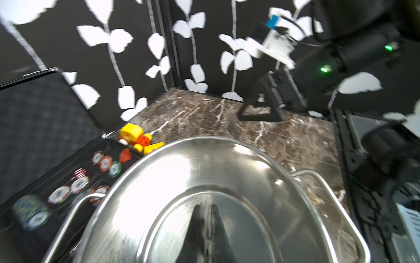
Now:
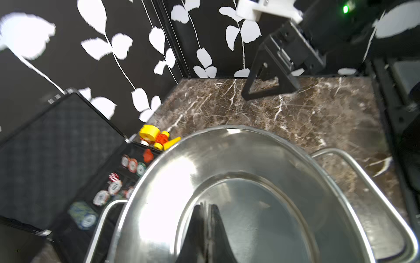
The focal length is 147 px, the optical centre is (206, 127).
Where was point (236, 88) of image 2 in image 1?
[224, 107]
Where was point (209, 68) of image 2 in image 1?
[200, 84]
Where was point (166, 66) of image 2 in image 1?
[159, 71]
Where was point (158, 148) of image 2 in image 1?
[137, 150]
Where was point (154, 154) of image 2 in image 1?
[133, 155]
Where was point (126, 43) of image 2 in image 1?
[126, 39]
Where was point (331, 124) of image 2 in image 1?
[301, 155]
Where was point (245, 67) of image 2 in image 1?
[233, 90]
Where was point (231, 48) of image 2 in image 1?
[225, 72]
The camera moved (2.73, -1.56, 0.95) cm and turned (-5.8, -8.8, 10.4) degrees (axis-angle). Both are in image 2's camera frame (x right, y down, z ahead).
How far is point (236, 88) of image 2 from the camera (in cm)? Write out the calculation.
Match in image 1: (224, 107)
Lens distortion: small
With the camera's turn undone = (224, 107) rotated by (5.8, 8.8, -10.4) degrees = (242, 86)
Shift in x = 242 − 236 = 6 px, too small to triangulate
Depth by eye ≈ 58.2 cm
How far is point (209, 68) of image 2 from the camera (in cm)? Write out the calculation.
Match in image 1: (200, 84)
Lens distortion: small
With the camera's turn undone = (200, 84) rotated by (5.8, 8.8, -10.4) degrees = (213, 67)
Shift in x = 213 − 209 = 4 px, too small to triangulate
Depth by eye ≈ 76.0 cm
